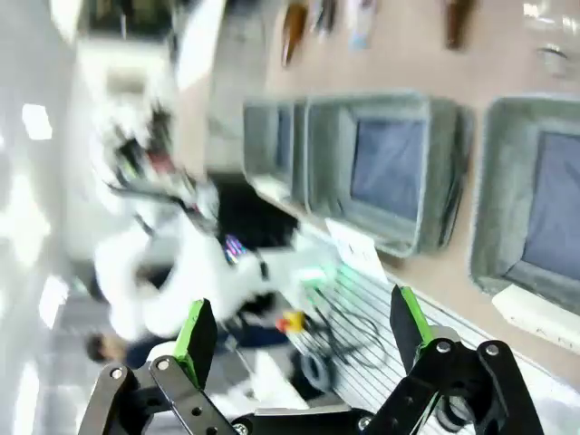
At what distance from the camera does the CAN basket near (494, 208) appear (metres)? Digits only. 0.347
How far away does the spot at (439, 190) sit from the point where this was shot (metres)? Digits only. 0.412
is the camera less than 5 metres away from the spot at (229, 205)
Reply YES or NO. YES.
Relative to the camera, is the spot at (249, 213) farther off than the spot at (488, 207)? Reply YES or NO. YES.
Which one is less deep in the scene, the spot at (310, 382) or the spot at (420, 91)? spot at (420, 91)
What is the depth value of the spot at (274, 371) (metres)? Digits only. 1.079
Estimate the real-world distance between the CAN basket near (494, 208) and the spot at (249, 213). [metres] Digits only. 1.860
